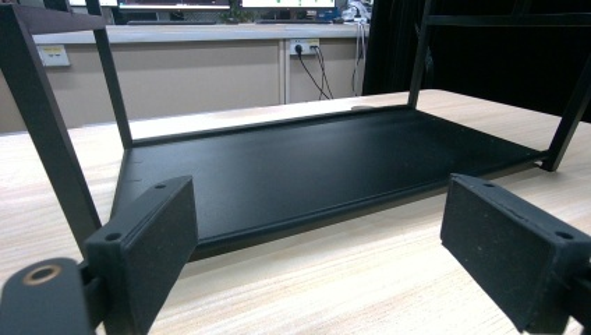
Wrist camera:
<question>Checking: how far is the surface at (152, 81) from my camera right now? (Unit: inches) No need to be exact. Leave out the unit.</question>
<answer>54</answer>
<question>Does the surface at (499, 84) appear deeper in the image than the surface at (482, 126)? Yes or no?</question>
<answer>yes</answer>
<question>Between the surface at (406, 256) and the surface at (548, 140), which is nearer the lens?</question>
<answer>surface at (406, 256)</answer>
<question>Tell me: the surface at (142, 98) or the surface at (329, 80), which is nearer the camera?</question>
<answer>surface at (142, 98)</answer>
<question>What distance is there between the surface at (548, 140) and the surface at (329, 80)? (Unit: inches) No need to be exact. Leave out the unit.</question>
<answer>56</answer>
